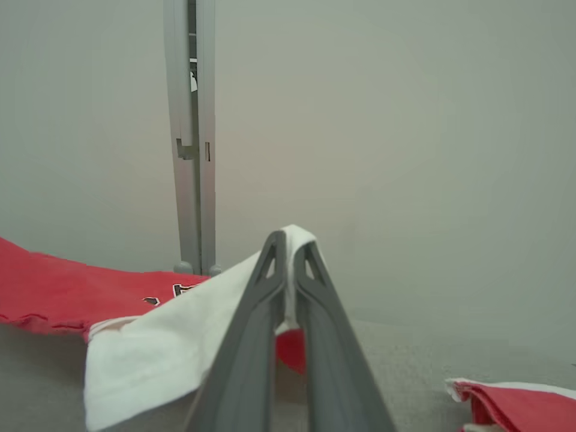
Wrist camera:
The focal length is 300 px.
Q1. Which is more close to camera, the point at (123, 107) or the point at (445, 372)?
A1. The point at (445, 372)

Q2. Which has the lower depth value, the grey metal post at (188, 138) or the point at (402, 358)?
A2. The point at (402, 358)

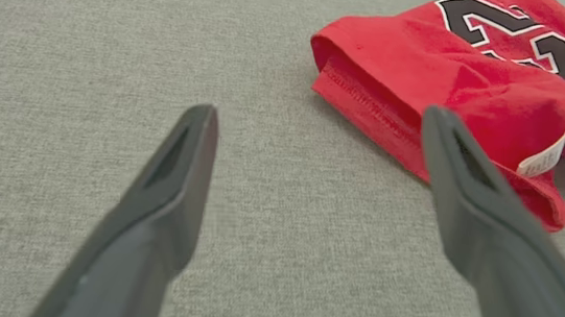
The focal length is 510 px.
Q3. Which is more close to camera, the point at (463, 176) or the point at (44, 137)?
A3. The point at (463, 176)

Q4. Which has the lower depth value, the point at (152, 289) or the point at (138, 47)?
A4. The point at (152, 289)

